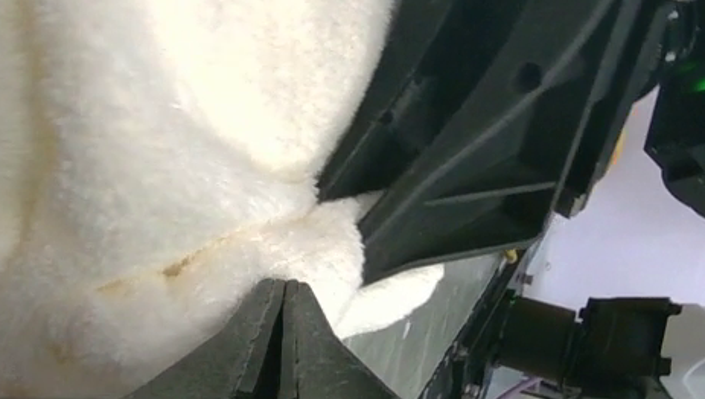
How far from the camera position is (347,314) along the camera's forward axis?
0.601 feet

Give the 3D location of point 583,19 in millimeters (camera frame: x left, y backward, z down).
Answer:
(-61, -179, -48)

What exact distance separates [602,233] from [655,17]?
65.3 cm

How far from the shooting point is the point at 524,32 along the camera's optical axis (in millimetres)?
187

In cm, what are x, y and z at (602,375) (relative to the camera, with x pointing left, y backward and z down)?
(-18.8, -50.5, 13.3)

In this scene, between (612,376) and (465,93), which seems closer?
(465,93)

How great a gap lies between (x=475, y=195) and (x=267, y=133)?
0.071 m

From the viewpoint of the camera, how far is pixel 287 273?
158 millimetres

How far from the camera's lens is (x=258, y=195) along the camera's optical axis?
0.159 m

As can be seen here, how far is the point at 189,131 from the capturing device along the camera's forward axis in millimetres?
139

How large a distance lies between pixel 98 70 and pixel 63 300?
0.043 metres

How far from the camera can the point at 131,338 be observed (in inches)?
4.94

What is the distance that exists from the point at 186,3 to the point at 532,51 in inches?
3.84

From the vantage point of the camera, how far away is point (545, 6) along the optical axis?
0.185 m

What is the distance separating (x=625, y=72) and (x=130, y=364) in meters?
0.166

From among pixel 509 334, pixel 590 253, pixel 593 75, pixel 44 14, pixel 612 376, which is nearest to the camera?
pixel 44 14

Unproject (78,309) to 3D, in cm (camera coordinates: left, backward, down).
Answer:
(5.2, -12.0, 2.1)

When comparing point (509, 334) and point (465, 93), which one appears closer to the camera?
point (465, 93)

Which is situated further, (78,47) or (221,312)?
(221,312)

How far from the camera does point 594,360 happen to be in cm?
51.0

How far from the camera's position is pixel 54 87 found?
113mm

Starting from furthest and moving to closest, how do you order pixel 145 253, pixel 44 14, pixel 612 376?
1. pixel 612 376
2. pixel 145 253
3. pixel 44 14
